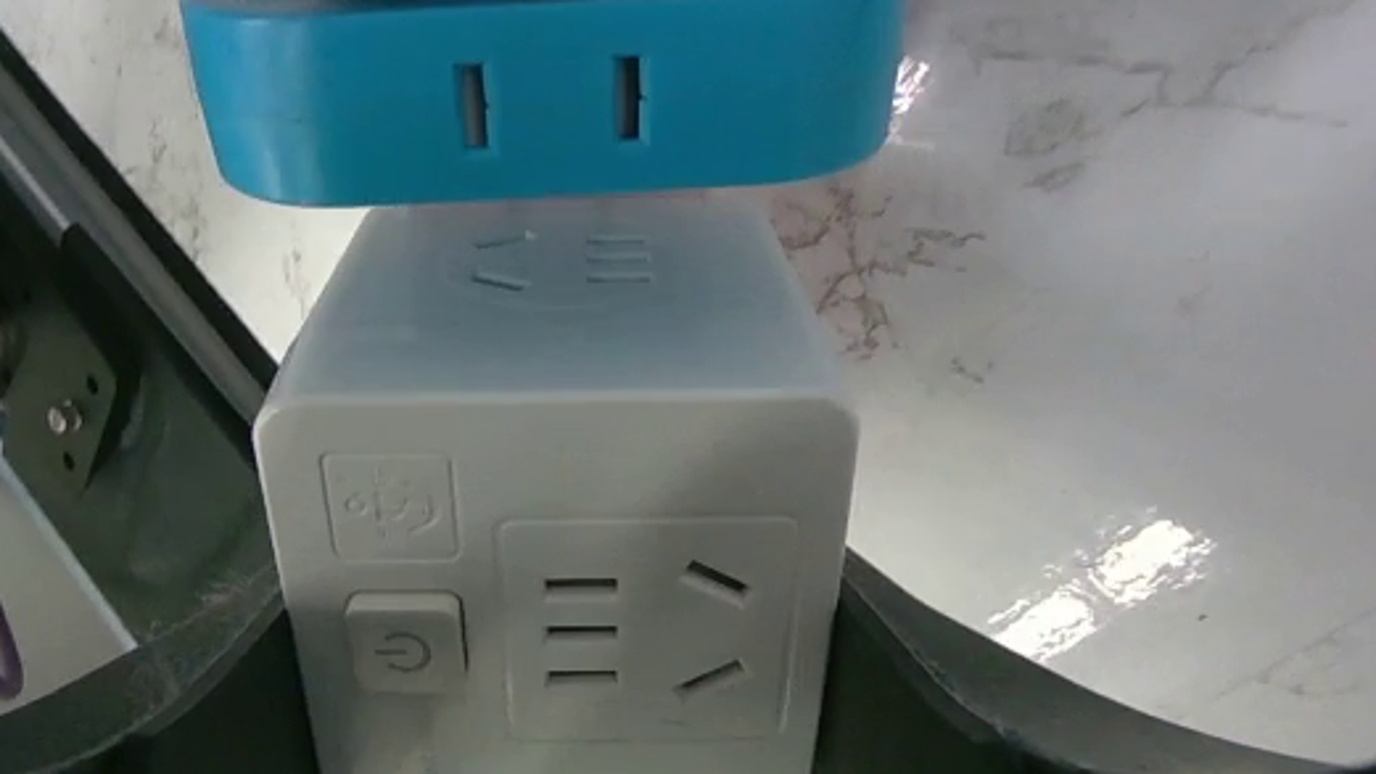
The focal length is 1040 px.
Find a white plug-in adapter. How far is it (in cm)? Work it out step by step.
Pixel: (561, 426)
Edge pixels: (271, 511), (847, 504)
Size in pixels = √((847 - 271)² + (511 - 504)²) = 576 px
Real size ≈ 5.6 cm
Depth = focal length × real size / size in pixels = 1040 × 5.6 / 576 = 10.1 cm
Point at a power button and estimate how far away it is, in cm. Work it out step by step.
Pixel: (408, 635)
Edge pixels: (349, 643), (463, 643)
Size in pixels = 463 - 349 = 114 px
Real size ≈ 1.2 cm
Depth = focal length × real size / size in pixels = 1040 × 1.2 / 114 = 10.9 cm
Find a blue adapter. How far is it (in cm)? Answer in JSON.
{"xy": [508, 70], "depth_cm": 8.1}
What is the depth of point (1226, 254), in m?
0.144
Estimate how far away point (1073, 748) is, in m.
0.070
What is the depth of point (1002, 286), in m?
0.163
